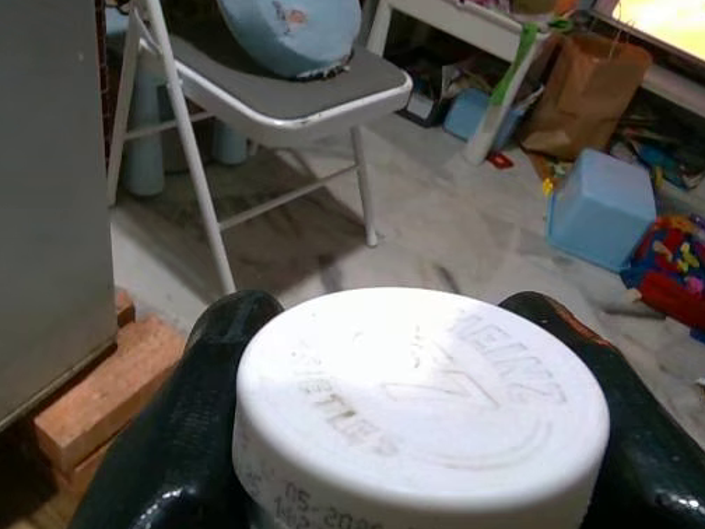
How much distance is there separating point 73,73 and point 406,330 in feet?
1.575

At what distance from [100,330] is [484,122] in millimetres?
1307

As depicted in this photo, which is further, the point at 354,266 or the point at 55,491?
the point at 354,266

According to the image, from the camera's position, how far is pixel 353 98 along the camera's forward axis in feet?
3.061

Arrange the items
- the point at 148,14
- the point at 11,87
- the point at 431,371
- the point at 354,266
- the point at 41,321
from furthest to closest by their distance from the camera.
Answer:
1. the point at 354,266
2. the point at 148,14
3. the point at 41,321
4. the point at 11,87
5. the point at 431,371

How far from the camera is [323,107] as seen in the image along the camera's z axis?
886 millimetres

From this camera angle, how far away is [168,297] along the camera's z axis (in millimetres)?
1080

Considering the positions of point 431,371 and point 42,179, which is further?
point 42,179

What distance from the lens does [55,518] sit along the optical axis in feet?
2.496

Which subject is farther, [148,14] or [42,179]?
[148,14]

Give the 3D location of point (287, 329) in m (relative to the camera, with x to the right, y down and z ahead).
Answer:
(-0.008, 0.008, 0.066)

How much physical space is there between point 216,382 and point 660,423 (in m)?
0.050

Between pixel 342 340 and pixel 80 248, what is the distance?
22.74 inches

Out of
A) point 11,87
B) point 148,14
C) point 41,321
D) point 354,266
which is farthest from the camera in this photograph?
point 354,266

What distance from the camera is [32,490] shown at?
778 millimetres

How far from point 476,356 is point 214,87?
2.830 feet

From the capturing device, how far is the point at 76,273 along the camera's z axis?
0.586 metres

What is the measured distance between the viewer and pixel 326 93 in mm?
920

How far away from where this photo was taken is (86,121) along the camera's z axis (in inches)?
19.29

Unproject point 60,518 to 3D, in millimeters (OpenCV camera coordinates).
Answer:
(-408, 355, 762)

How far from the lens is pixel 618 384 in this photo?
0.218 feet

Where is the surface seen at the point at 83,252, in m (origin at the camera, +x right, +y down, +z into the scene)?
(-0.281, -0.012, 0.579)
